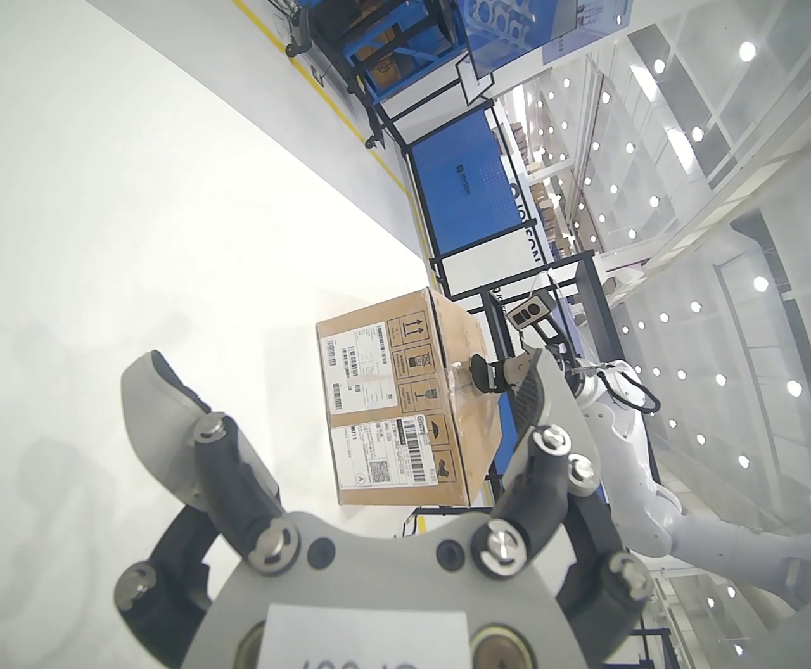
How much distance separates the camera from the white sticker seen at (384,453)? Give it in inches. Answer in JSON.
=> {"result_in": 13.7}
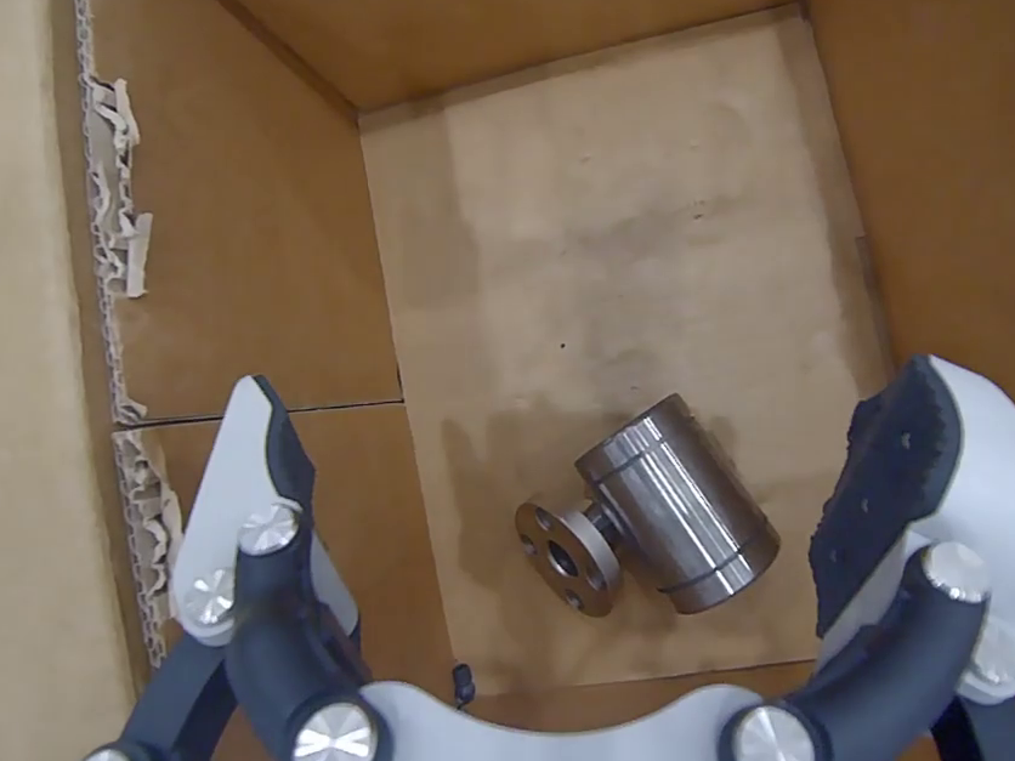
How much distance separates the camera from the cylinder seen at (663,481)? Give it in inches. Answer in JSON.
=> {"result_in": 8.4}
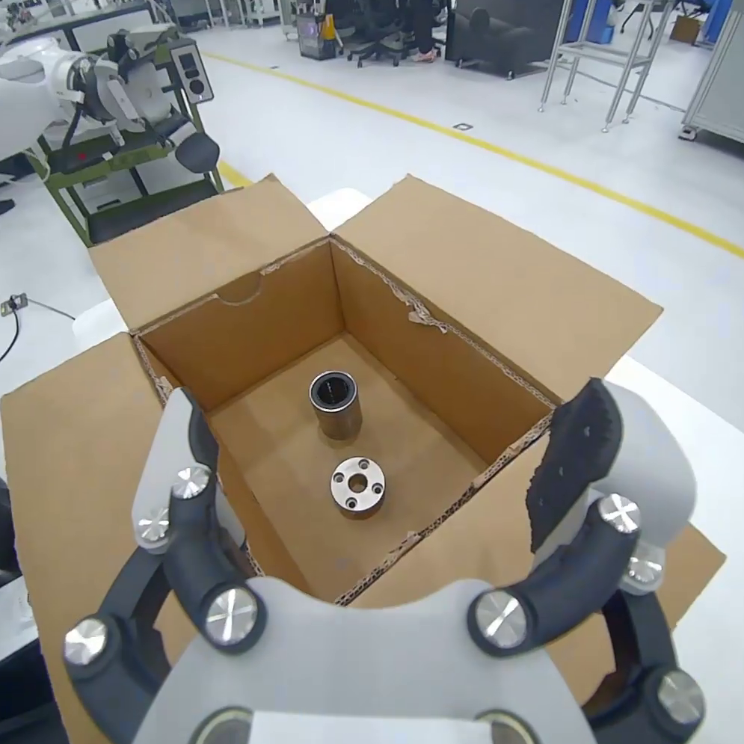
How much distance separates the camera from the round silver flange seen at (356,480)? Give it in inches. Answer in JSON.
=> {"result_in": 14.8}
